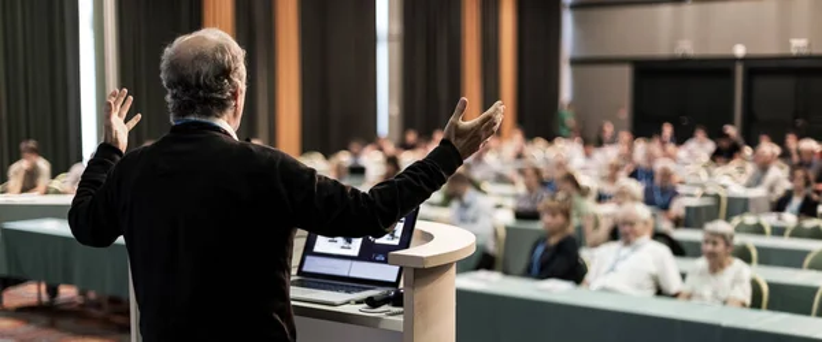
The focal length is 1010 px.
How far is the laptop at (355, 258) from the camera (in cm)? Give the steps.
Endpoints: (291, 299), (419, 207)
Actual span ≈ 37.1 cm
Span in the image = sqrt((419 - 291)^2 + (299 - 207)^2) = 158 px
Distance = focal length * actual span / span in the image = 1010 * 37.1 / 158 = 237.2 cm
